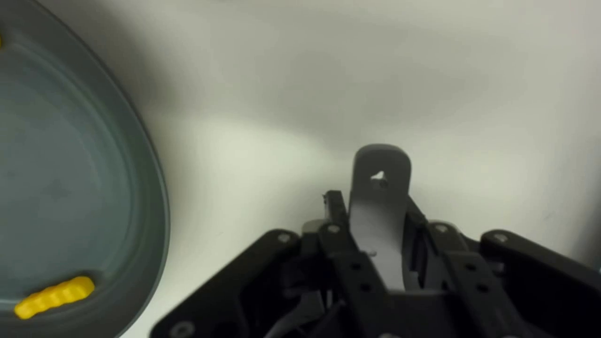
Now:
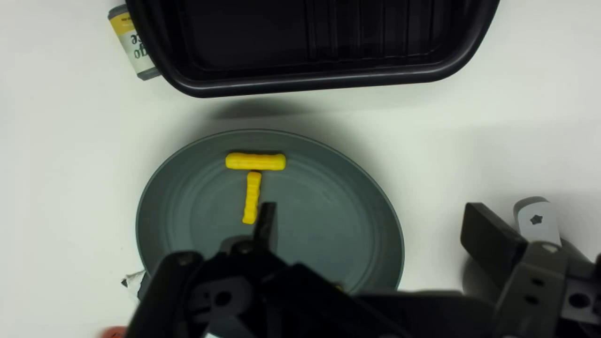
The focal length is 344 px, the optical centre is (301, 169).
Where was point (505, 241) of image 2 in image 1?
on the gripper
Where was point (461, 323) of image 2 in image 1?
on the gripper
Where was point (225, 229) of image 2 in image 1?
out of view
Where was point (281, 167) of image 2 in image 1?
out of view
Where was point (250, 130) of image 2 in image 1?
out of view
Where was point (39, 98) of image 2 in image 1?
out of view
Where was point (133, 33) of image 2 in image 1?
out of view
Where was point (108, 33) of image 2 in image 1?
out of view
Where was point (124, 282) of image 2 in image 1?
out of view
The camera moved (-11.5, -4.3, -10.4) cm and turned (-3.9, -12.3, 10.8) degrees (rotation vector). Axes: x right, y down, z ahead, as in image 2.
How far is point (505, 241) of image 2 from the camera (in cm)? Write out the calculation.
Same point in image 1: it moves with the camera, so can't triangulate
Depth ~ 12.6 cm
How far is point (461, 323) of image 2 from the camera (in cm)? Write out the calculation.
Same point in image 1: it moves with the camera, so can't triangulate
Depth ~ 8.5 cm
